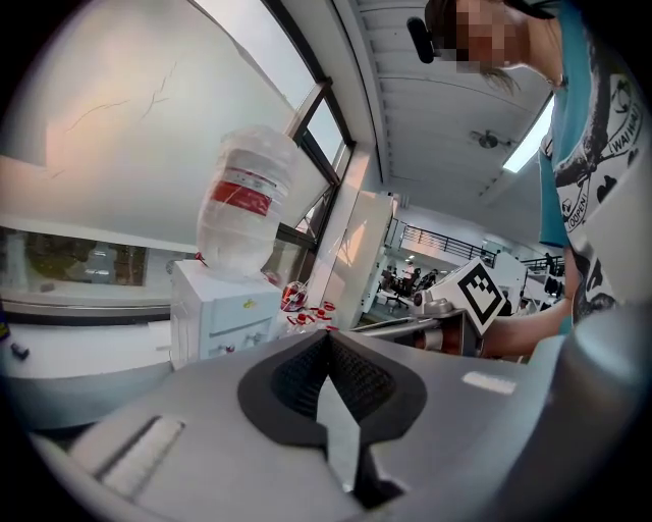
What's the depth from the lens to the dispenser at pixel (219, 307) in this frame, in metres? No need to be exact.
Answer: 0.3 metres
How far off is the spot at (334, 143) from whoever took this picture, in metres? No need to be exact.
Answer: 1.7 metres
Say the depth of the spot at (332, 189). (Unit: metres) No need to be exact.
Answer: 1.8 metres
